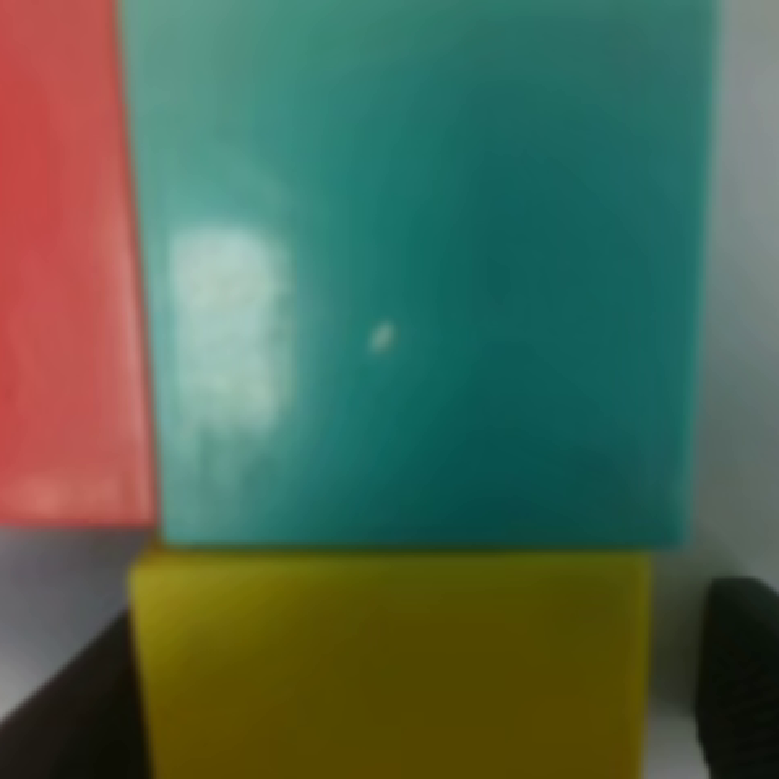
lateral and vertical gripper move to the teal block located at 424,270:
left 0.1 centimetres, then up 5.1 centimetres
